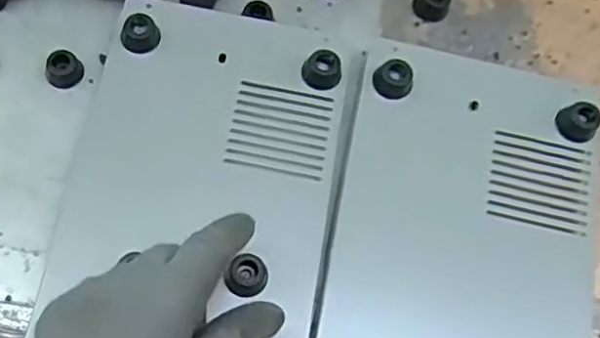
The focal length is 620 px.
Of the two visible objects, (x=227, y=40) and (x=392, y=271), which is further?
(x=227, y=40)

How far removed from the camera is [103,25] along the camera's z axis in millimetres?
424

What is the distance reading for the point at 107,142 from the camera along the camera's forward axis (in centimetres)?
37.5

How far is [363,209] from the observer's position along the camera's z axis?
38.0 cm

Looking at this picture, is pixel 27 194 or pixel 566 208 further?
pixel 566 208

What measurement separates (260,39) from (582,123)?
0.674 ft

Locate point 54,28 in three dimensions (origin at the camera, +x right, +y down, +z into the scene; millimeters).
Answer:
(-168, -95, 416)

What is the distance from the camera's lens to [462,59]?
0.444 metres

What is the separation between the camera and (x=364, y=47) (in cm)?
43.6

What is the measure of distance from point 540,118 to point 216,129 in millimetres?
205

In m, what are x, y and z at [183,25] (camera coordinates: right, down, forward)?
(-0.078, -0.093, 0.416)

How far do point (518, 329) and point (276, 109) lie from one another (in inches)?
7.47

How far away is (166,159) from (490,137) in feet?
0.667

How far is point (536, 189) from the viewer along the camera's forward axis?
15.98 inches

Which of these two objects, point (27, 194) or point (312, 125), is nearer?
point (27, 194)

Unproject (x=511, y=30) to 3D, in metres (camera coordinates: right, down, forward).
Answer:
(0.140, -0.091, 0.472)

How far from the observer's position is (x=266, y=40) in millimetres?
425

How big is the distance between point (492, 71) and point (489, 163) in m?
0.067

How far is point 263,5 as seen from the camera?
1.423 feet

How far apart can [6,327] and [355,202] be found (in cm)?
21.8

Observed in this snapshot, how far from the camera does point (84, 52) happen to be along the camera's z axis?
1.339ft
